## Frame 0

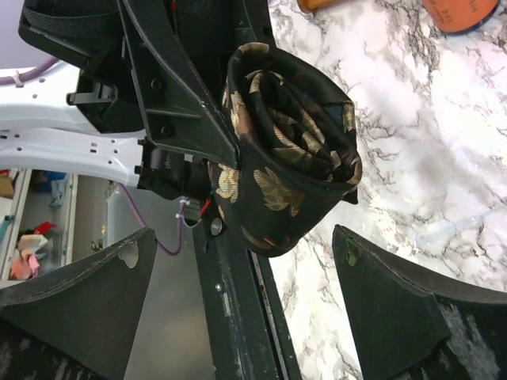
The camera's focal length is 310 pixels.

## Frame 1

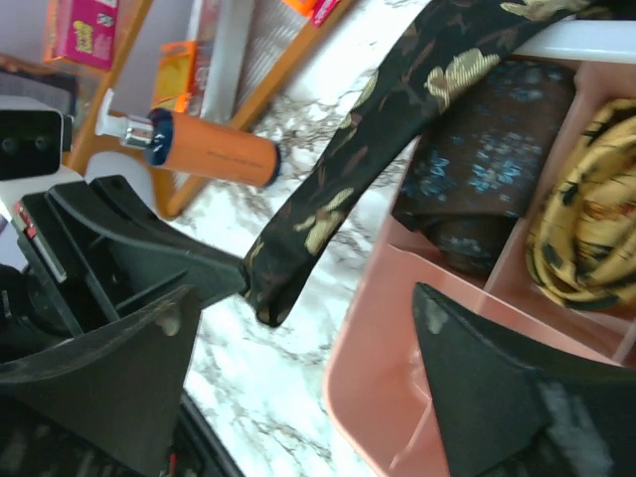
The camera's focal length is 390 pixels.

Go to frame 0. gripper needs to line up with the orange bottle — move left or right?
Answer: right
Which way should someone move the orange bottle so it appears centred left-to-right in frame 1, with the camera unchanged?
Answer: right
